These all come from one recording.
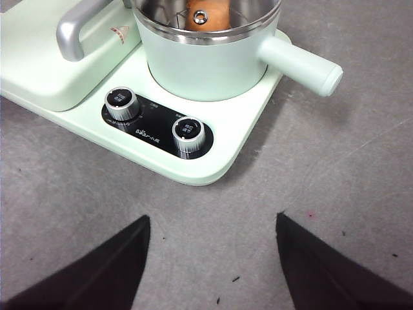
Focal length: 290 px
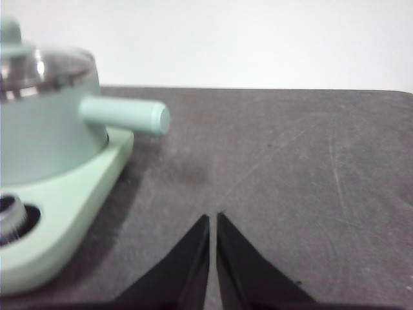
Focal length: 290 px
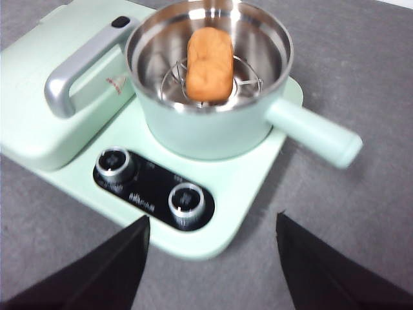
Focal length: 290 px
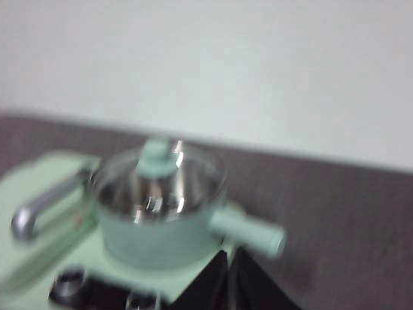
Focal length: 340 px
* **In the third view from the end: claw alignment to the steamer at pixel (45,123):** left: 15 cm, up: 0 cm
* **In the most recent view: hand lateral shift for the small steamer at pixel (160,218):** left: 7 cm
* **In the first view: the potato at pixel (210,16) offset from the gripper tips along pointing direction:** 22 cm
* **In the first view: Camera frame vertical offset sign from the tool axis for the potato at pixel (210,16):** up
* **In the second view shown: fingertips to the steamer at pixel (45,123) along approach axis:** 15 cm
